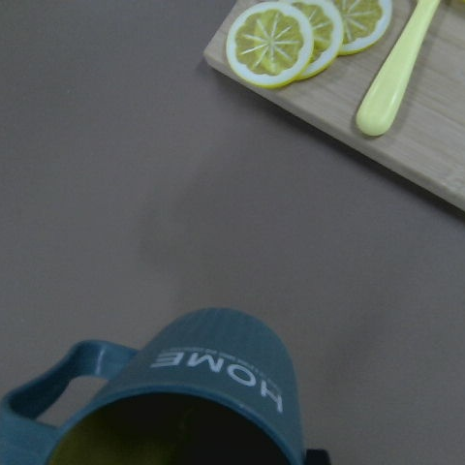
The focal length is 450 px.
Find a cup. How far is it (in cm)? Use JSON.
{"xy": [206, 394], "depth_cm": 11.3}
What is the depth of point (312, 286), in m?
0.287
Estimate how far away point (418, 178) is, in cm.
27.7
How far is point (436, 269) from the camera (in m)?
0.279
